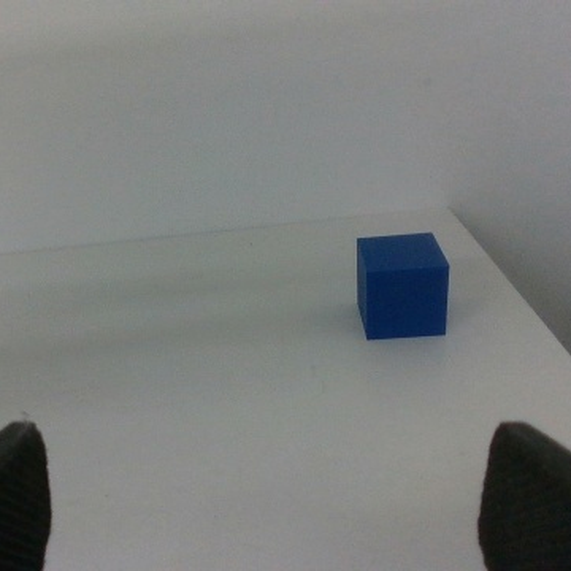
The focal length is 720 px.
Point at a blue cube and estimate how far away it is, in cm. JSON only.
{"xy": [403, 286], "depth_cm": 44.3}
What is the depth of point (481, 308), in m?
0.492
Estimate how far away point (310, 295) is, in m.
0.531
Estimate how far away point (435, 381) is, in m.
0.424
